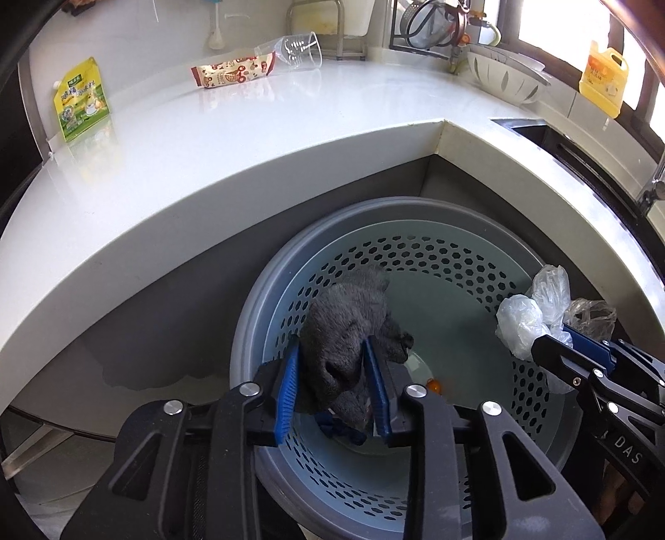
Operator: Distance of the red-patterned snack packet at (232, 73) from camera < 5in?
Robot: No
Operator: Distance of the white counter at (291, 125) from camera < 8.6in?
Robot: Yes
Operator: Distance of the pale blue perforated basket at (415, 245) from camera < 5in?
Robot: No
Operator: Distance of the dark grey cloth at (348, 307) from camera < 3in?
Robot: No
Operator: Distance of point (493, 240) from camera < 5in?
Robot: No
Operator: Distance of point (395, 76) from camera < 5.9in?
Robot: No
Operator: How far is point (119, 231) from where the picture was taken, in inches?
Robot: 3.3
